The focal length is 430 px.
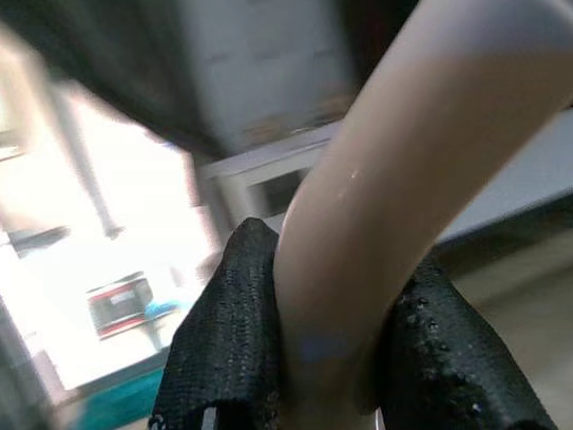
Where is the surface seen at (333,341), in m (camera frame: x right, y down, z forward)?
(0.007, 0.020, 0.067)

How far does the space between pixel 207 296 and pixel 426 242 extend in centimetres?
3.3

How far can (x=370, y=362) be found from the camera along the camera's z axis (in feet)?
0.228

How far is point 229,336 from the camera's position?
0.185ft

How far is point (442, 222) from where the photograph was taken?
6.1cm

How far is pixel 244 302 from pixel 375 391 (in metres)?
0.030

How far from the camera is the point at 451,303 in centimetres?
6.3

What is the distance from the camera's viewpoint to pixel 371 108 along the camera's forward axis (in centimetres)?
6.1

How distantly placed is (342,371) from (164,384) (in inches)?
1.12

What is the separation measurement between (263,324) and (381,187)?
0.025 m

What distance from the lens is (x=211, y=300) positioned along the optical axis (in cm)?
6.3

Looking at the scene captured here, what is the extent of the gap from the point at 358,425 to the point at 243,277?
0.035m

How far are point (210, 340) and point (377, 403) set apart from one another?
0.035 m

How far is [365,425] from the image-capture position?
0.076m

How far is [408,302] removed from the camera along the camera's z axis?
63 mm

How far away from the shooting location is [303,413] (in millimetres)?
72

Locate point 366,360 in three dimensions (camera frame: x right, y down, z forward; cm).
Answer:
(1.3, 2.3, 6.9)

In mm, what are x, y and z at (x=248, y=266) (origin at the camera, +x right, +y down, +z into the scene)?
(-6, 8, 68)
